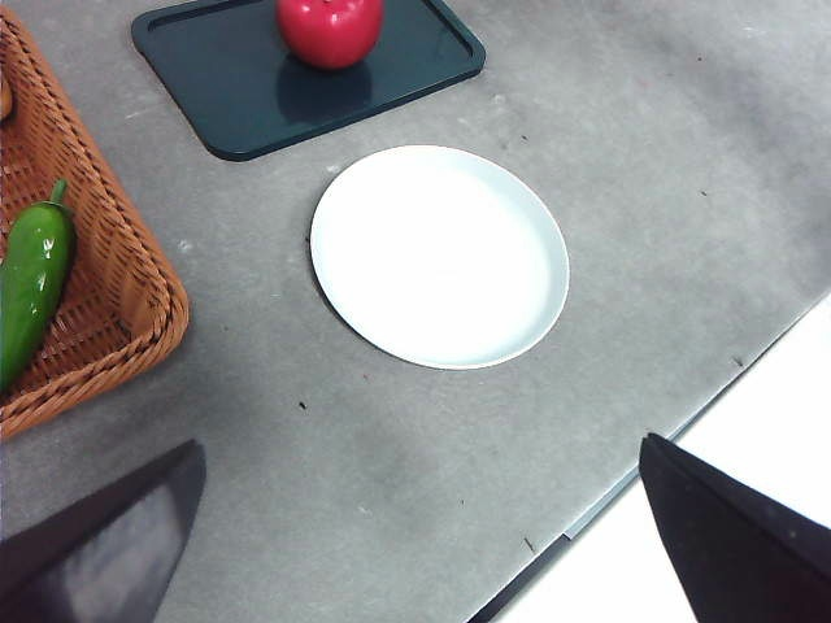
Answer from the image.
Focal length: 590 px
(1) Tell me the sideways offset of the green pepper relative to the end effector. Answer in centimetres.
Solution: 21.6 cm left.
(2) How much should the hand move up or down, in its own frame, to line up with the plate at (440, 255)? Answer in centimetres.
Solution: 4.0 cm down.
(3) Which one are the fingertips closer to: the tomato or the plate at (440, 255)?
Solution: The plate.
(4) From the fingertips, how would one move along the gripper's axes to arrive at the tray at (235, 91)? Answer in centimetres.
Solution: 14.9 cm left, 7.1 cm up, 38.8 cm forward.
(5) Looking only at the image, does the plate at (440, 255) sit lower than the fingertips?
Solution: No.
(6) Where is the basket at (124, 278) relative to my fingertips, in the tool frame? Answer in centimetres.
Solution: 17.0 cm left, 2.8 cm down, 21.3 cm forward.
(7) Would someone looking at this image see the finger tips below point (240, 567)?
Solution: No.
